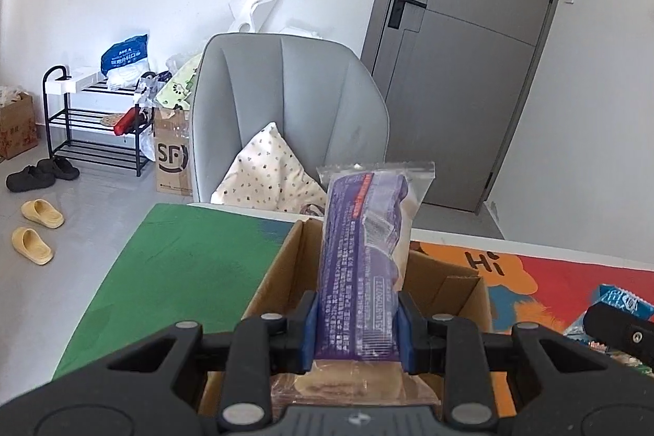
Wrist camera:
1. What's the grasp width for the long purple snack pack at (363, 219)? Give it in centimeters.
Approximately 2.9 cm.
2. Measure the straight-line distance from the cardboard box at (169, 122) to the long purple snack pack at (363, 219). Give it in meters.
Approximately 1.550 m.
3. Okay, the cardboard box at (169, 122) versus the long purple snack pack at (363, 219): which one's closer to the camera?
The long purple snack pack.
